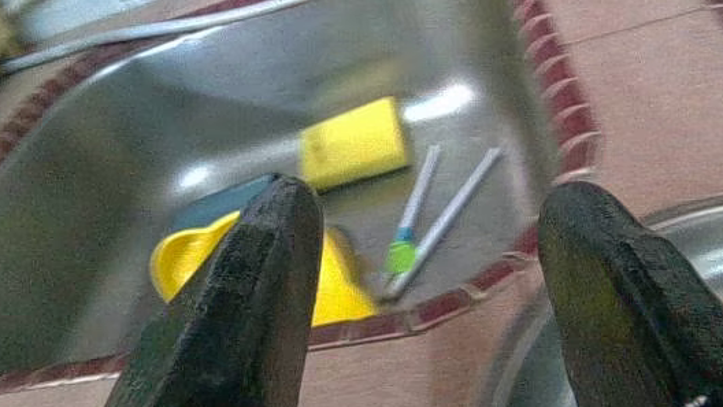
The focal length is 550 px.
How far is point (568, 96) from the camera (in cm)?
23.3
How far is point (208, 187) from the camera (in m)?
0.537
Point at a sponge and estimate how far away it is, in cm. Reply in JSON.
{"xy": [359, 143], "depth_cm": 47.8}
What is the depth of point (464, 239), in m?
0.397
